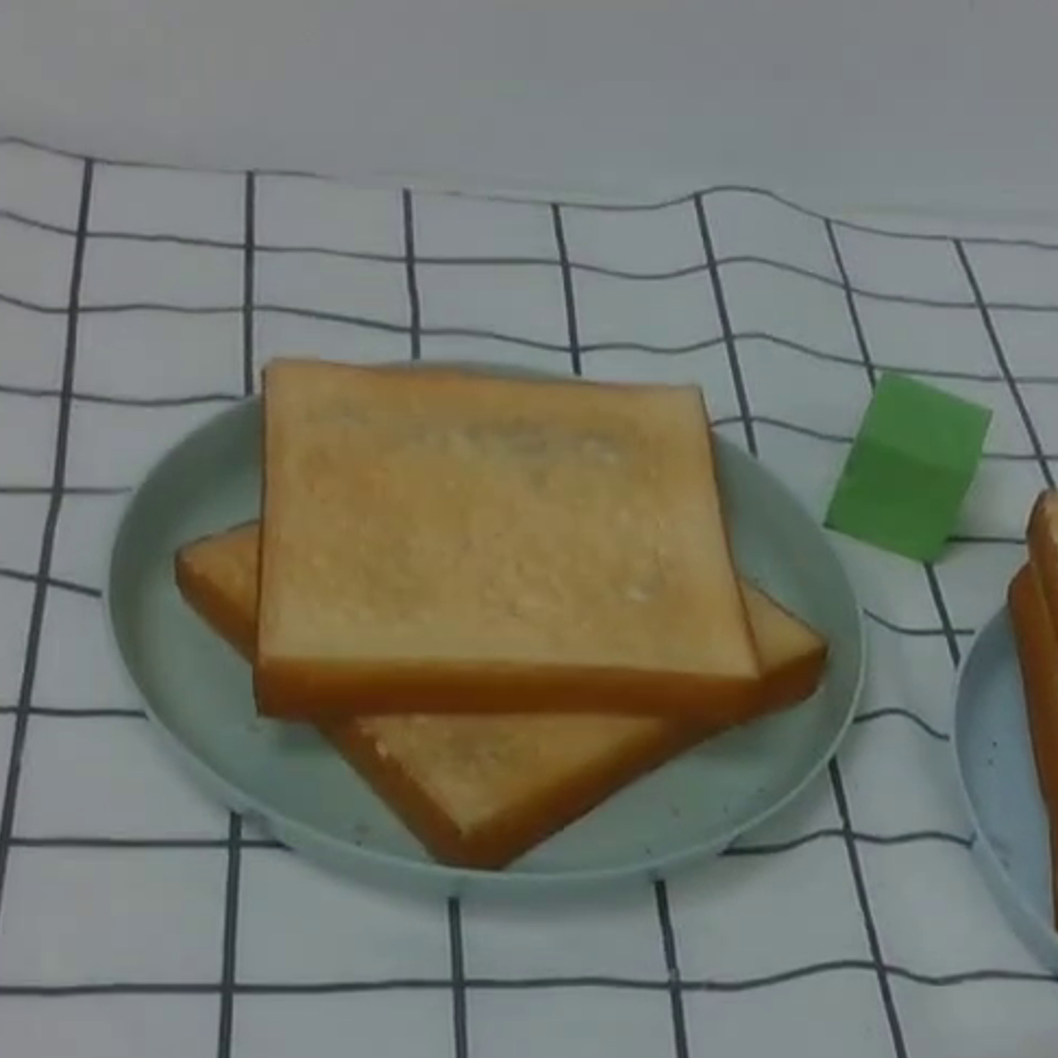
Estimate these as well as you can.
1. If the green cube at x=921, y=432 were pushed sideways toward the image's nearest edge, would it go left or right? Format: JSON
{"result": "right"}
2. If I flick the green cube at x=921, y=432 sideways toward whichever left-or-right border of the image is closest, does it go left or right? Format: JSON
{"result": "right"}
